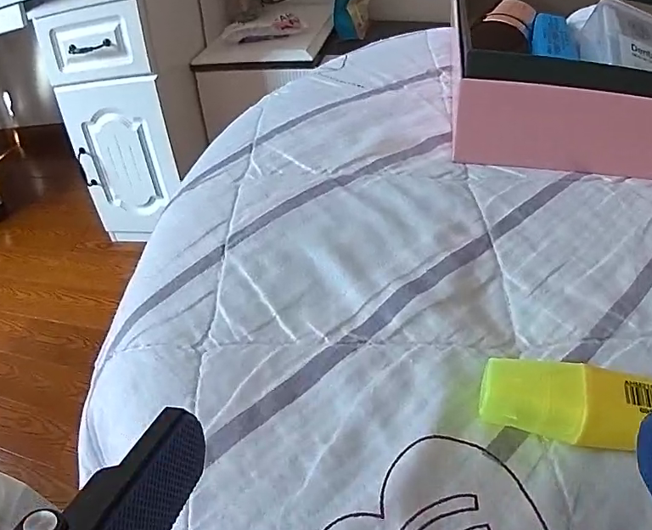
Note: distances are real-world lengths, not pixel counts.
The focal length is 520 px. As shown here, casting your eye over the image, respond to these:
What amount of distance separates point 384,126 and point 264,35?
1013 millimetres

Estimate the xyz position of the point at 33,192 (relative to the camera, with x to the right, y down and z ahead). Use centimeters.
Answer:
(-103.9, -24.5, 162.1)

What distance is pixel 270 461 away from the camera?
0.467 feet

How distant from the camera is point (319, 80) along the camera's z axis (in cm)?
32.5

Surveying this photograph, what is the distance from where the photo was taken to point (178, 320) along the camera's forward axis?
18.4cm

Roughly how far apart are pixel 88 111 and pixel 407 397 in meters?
1.155

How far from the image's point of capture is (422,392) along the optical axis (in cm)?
15.4

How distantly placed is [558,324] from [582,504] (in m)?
0.067

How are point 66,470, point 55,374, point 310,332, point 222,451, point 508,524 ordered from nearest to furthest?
point 508,524
point 222,451
point 310,332
point 66,470
point 55,374

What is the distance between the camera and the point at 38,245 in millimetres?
1405

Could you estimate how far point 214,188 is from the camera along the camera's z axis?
24.4 cm

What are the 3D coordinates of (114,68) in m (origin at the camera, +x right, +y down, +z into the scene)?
(-0.462, -0.406, 0.991)

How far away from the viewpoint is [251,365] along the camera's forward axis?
167mm

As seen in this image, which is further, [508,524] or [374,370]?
[374,370]

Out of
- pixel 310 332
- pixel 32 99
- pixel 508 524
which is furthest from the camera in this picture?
pixel 32 99

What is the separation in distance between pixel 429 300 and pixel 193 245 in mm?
99

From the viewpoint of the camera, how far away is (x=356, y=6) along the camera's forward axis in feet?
3.862

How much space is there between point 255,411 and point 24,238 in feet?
5.218

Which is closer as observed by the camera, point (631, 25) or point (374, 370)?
point (374, 370)

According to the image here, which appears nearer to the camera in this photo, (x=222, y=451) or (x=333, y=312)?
(x=222, y=451)

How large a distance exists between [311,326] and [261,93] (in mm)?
1068

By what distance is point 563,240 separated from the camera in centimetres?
19.9

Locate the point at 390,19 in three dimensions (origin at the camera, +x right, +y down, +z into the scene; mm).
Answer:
(160, -681, 1331)
